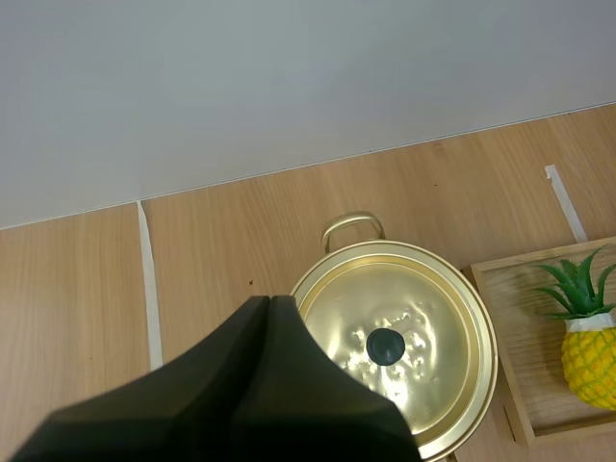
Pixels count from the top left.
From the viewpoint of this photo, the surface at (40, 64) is 22.0 cm away.
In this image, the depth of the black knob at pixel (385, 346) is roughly 26.8 cm.
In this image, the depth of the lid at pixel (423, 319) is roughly 29.8 cm.
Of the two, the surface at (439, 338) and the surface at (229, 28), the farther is the surface at (439, 338).
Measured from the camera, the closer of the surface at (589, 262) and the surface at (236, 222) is the surface at (589, 262).
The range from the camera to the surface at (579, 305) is 31.4 cm.
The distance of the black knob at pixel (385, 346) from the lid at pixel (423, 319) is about 4.9 cm.
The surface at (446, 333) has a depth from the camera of 29.6 cm.
